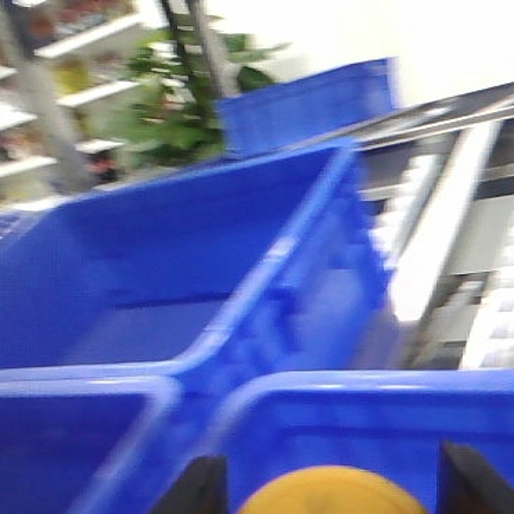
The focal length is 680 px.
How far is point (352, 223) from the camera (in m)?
0.619
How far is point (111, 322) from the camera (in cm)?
87.6
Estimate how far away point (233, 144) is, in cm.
189.8
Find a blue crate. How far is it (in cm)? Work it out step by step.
Pixel: (270, 118)
Edges: (225, 131), (390, 85)
Span in pixels = √((390 - 225)² + (131 - 85)²) = 171 px
True span ≈ 47.7 cm
Depth = focal length · true span / span in pixels = 680 · 47.7 / 171 = 189.7 cm
